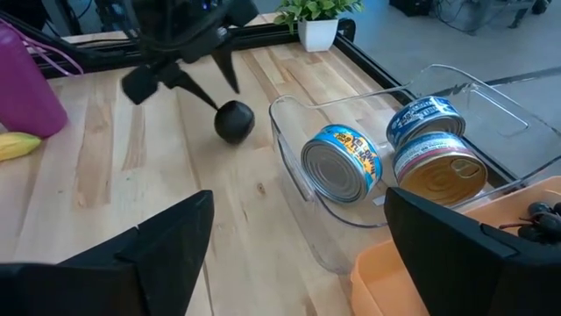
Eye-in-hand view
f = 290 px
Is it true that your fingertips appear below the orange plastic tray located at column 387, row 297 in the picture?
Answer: no
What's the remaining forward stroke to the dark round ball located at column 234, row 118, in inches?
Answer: 10.4
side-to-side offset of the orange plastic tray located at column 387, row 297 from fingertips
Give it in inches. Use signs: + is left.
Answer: -3.5
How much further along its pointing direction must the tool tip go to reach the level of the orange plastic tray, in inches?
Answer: 4.0
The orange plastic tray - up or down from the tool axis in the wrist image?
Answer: down
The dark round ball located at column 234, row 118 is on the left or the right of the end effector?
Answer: left
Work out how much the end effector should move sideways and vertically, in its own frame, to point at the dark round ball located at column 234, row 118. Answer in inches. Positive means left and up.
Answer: 2.7, -1.1
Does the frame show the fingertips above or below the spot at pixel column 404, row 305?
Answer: above
